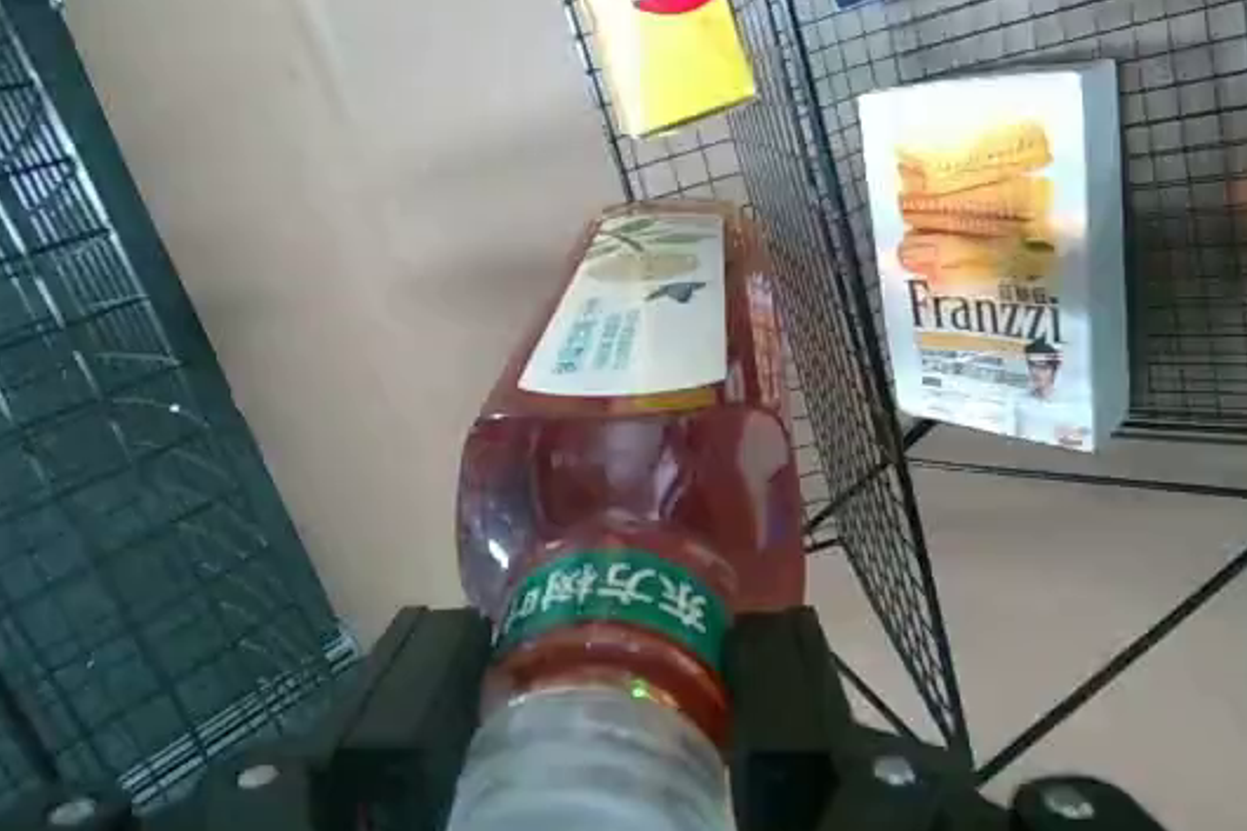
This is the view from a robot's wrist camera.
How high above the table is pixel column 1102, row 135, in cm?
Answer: 3.2cm
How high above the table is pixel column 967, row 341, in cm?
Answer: 5.0cm
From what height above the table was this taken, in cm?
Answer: 39.1cm
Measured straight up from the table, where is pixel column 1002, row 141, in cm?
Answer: 4.9cm
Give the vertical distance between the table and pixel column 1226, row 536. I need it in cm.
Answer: 0.0cm
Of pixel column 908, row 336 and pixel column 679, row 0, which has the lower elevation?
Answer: pixel column 908, row 336
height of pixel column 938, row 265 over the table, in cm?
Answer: 4.9cm
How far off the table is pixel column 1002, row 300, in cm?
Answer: 5.0cm
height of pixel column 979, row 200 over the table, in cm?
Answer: 4.9cm
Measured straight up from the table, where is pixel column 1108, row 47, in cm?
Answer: 0.0cm
